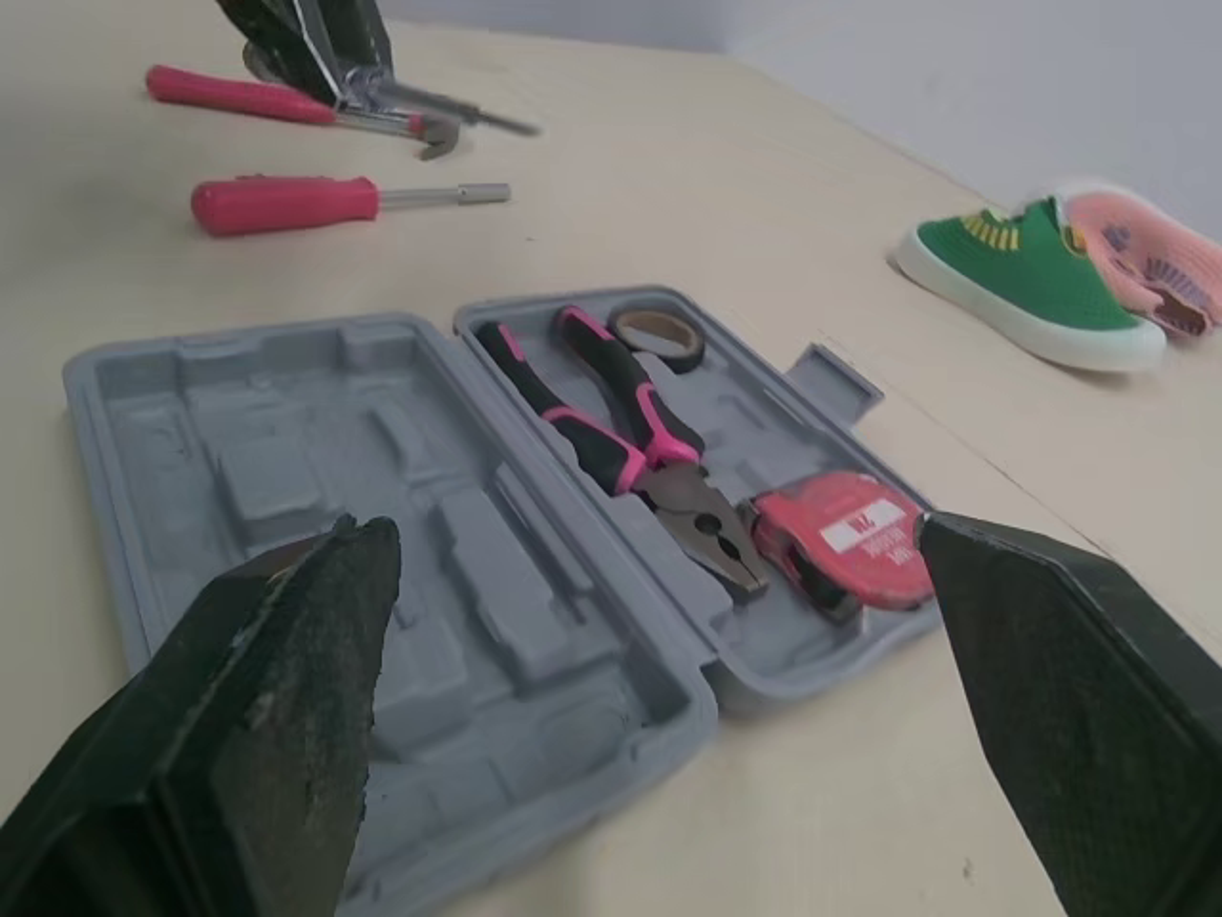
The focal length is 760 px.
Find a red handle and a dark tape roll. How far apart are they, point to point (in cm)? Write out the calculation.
Red handle: at (243, 205), depth ≈ 33.3 cm
Dark tape roll: at (655, 333), depth ≈ 33.1 cm
Difference across the image ≈ 19.3 cm
Depth difference = 33.3 − 33.1 = 0.2 cm
Distance = √(difference across the image² + depth difference²) = √(19.3² + 0.2²) = 19.3 cm
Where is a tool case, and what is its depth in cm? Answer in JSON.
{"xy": [566, 658], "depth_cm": 18.4}
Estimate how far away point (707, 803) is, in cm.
18.5
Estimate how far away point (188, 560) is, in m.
0.194
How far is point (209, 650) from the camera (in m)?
0.062
